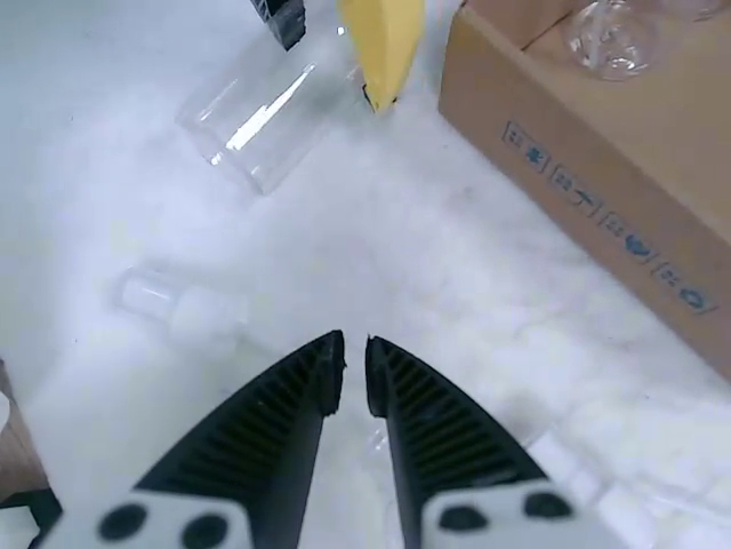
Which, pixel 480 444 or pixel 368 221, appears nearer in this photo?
pixel 480 444

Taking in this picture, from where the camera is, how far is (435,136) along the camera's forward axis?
0.203 meters

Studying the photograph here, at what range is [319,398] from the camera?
119mm

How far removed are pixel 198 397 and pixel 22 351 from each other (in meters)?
0.065

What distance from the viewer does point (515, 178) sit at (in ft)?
0.614

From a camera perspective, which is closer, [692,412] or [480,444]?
[480,444]

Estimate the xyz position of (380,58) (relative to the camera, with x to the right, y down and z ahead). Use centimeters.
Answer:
(0.1, -6.5, 15.5)

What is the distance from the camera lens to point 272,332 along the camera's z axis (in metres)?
0.184

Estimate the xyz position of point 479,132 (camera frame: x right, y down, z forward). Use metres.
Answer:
(0.036, -0.051, 0.183)

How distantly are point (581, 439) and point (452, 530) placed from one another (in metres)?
0.109

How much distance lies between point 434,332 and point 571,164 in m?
0.070

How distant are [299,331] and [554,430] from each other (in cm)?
9.2

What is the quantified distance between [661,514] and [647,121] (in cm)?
13.8

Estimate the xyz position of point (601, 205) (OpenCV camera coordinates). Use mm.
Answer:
(68, -21, 157)

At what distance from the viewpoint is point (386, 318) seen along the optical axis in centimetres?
18.4

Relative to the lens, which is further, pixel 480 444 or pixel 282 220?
pixel 282 220

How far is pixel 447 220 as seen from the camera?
0.195 m

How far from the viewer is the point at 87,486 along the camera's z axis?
16.7 centimetres

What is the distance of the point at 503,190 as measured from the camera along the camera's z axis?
0.195m

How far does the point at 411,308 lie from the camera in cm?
18.4

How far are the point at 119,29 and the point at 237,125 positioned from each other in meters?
0.071
